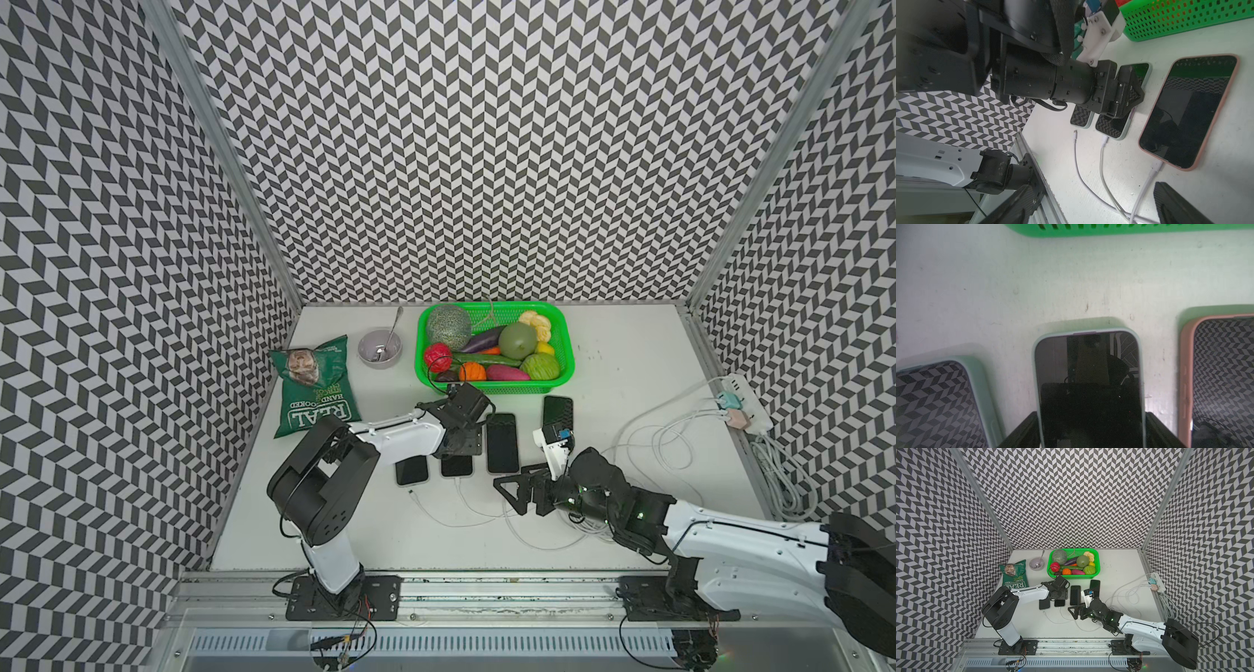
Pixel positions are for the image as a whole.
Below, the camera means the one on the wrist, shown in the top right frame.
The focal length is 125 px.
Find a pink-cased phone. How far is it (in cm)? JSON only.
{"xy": [1186, 112], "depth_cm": 16.8}
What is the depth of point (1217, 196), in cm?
12.9
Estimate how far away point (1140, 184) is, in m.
0.18
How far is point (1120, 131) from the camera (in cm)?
22.3
